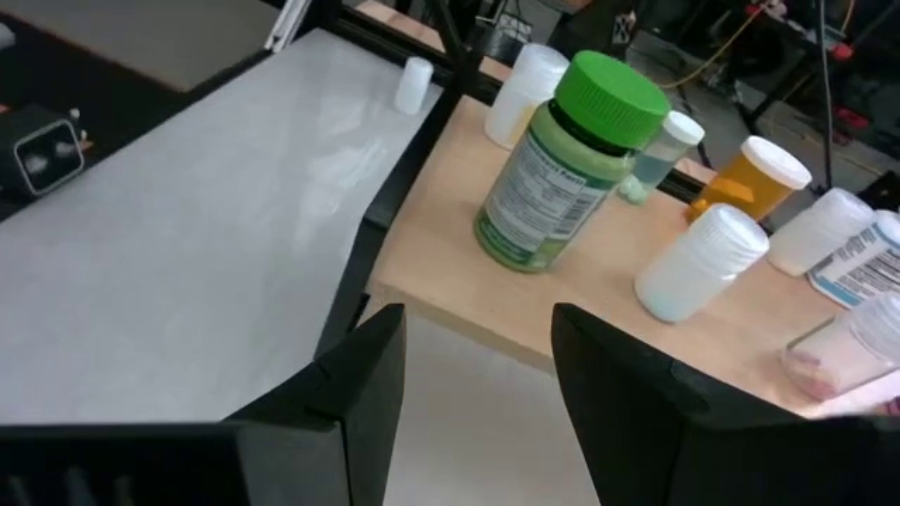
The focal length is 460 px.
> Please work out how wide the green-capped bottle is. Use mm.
Close to 43 mm.
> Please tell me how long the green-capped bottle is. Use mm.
Roughly 101 mm.
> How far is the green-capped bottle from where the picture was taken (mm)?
Its depth is about 181 mm.
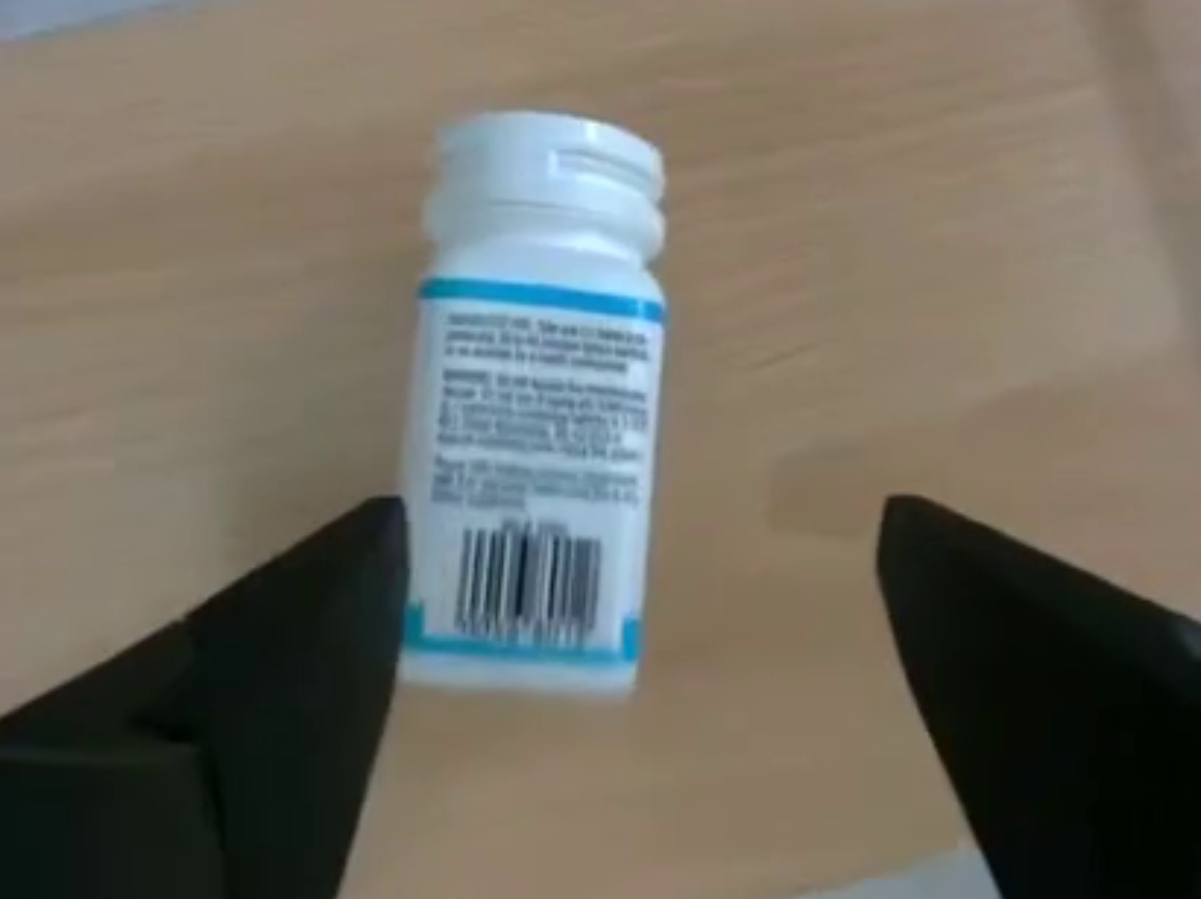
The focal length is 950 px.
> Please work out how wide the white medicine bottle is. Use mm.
Close to 33 mm.
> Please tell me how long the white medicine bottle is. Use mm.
Roughly 76 mm.
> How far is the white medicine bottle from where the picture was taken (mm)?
Its depth is about 124 mm.
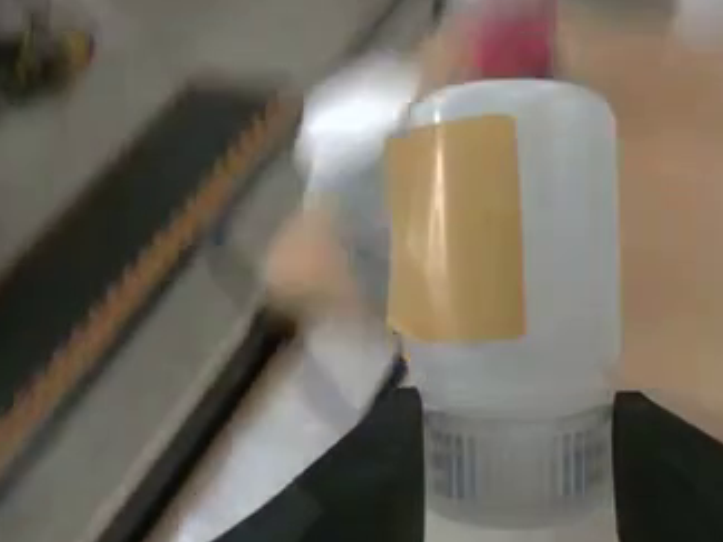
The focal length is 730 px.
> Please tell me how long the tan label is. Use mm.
Roughly 31 mm.
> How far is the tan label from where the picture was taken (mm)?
Its depth is about 100 mm.
